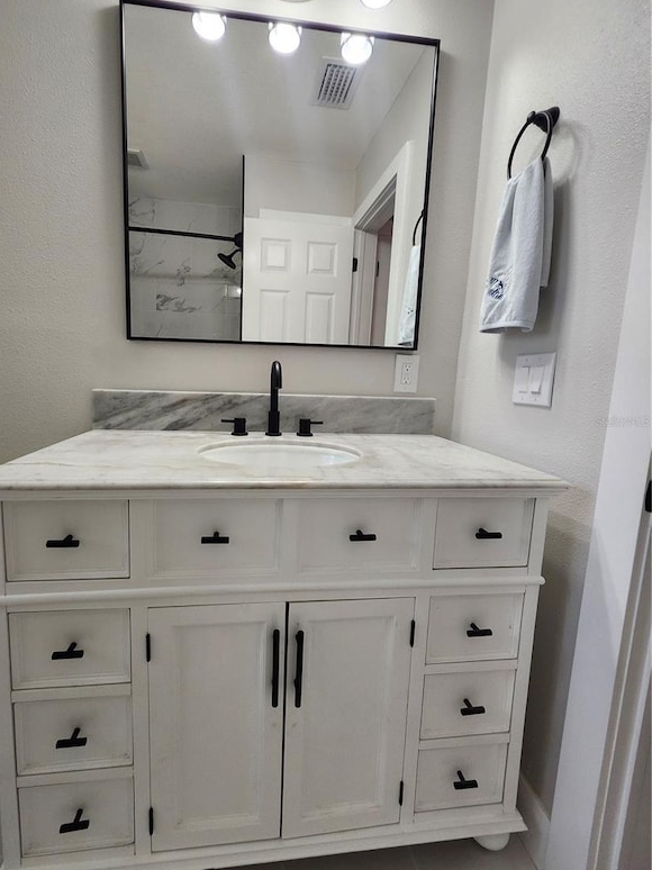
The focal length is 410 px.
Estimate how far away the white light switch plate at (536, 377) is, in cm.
102.0
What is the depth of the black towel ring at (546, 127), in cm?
96.1
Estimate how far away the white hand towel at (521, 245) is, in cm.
95.7
